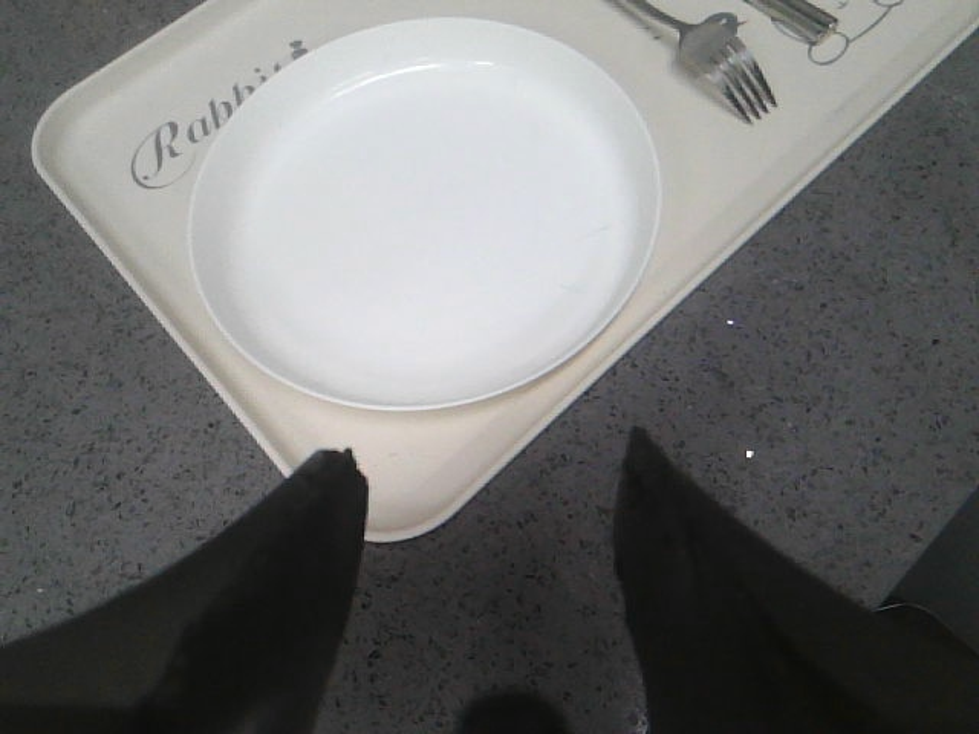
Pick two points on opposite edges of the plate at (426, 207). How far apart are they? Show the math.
Actual span ≈ 18.3 cm
Edge pixels: (190, 214), (658, 214)
Span in the image = 658 − 190 = 468 px
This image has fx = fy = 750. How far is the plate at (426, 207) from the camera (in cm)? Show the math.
Depth = focal length × actual span ÷ span in the image = 750 × 18.3 ÷ 468 = 29.3 cm
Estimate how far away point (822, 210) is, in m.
0.298
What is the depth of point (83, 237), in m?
0.324
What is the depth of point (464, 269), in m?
0.296
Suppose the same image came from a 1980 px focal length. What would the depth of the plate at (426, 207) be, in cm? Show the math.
Depth = focal length × actual span ÷ span in the image = 1980 × 18.3 ÷ 468 = 77.4 cm
